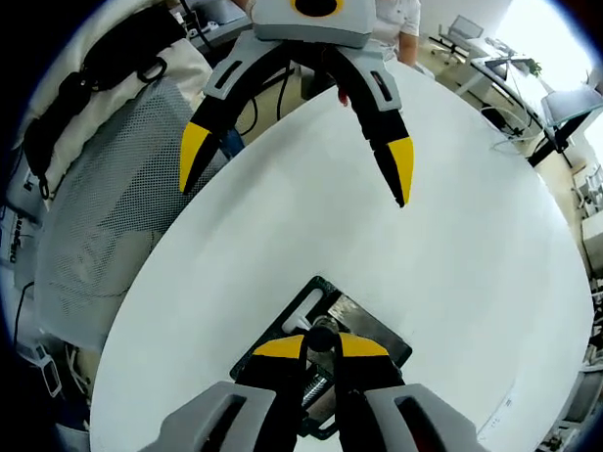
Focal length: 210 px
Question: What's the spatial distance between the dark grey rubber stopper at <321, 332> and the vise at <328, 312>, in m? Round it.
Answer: 0.04 m

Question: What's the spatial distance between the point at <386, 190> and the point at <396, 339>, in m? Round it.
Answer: 0.17 m

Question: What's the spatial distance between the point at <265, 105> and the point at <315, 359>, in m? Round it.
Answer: 1.52 m

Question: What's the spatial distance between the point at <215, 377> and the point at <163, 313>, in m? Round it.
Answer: 0.10 m

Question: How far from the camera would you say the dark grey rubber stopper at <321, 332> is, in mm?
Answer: 118 mm

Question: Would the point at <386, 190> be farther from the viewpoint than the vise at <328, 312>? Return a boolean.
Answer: True

